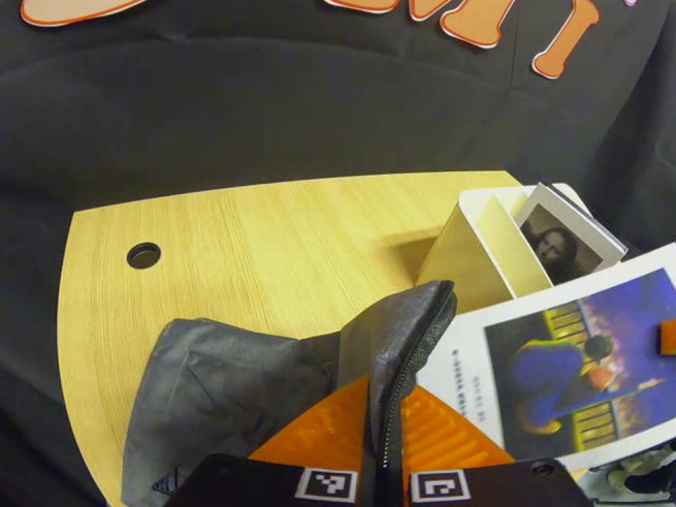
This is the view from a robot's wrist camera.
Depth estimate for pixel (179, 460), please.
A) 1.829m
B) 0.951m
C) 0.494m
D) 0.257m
D)
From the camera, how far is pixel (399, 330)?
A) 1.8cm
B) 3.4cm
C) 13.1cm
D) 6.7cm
C)
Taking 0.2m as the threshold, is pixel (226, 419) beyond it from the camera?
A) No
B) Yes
B)
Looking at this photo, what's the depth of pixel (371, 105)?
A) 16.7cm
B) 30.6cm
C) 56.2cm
C)
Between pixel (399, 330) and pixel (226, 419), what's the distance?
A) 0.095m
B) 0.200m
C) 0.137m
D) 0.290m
D)
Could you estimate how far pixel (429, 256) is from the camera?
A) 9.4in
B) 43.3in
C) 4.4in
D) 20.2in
D)
